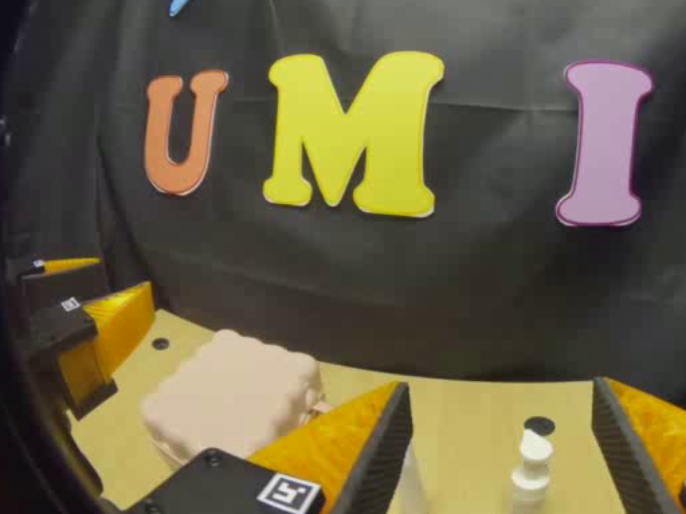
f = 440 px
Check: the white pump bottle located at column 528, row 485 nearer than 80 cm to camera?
yep
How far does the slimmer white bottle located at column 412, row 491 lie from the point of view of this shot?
46.1 cm
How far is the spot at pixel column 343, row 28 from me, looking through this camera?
73.5 cm
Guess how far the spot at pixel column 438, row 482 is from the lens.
58.5 cm
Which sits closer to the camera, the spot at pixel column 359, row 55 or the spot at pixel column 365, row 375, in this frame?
the spot at pixel column 359, row 55
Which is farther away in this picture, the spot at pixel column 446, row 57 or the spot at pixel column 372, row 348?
the spot at pixel column 372, row 348
